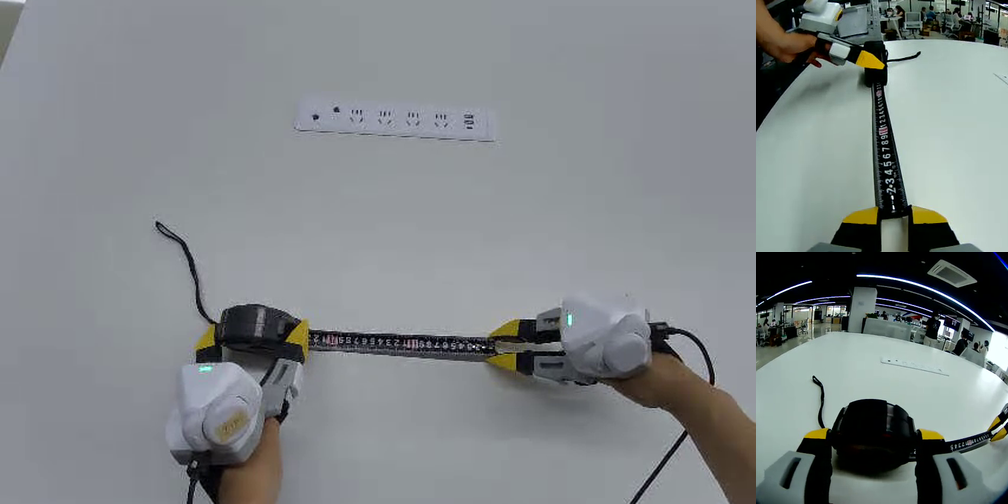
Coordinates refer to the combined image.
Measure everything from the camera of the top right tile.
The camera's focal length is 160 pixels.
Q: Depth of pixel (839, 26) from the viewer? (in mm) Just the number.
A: 1138
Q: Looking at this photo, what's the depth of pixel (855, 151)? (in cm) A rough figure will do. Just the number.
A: 18
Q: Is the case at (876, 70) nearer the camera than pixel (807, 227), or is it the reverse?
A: pixel (807, 227)
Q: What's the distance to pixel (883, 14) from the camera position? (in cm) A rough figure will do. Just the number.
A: 369
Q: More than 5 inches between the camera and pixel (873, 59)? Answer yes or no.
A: Yes.
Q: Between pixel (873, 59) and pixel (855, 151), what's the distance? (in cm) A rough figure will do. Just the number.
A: 17
